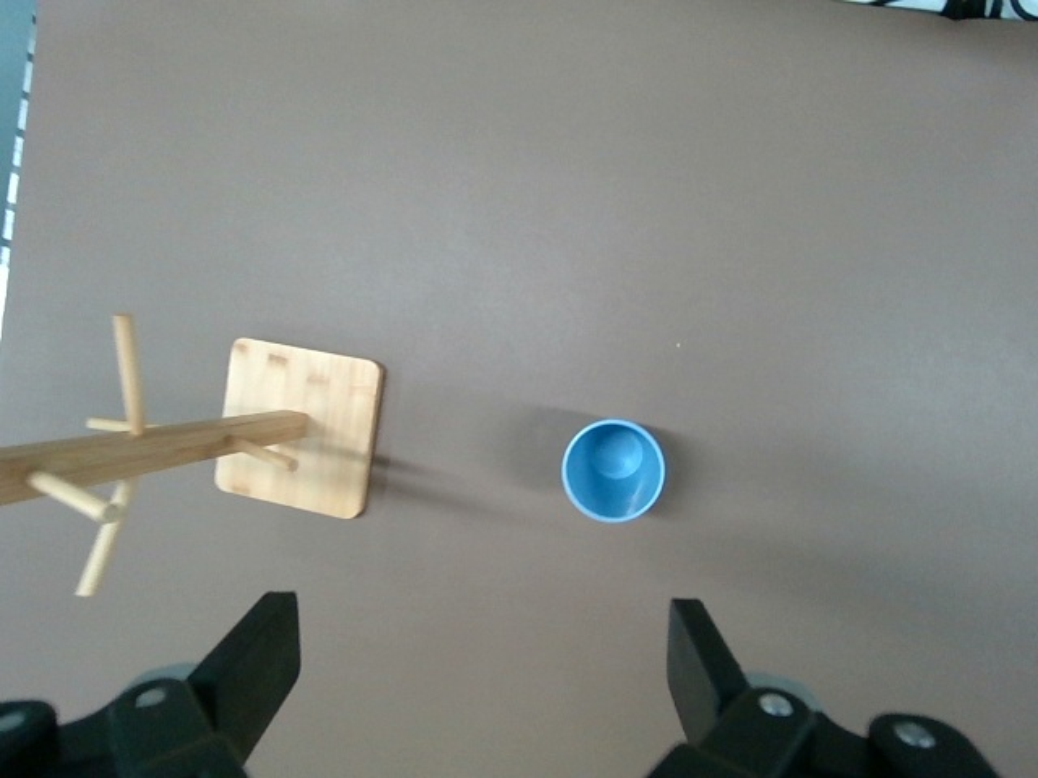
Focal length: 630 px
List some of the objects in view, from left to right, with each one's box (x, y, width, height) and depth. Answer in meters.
1. wooden mug rack: [0, 314, 384, 282], 0.599 m
2. blue cup: [561, 418, 104, 106], 0.588 m

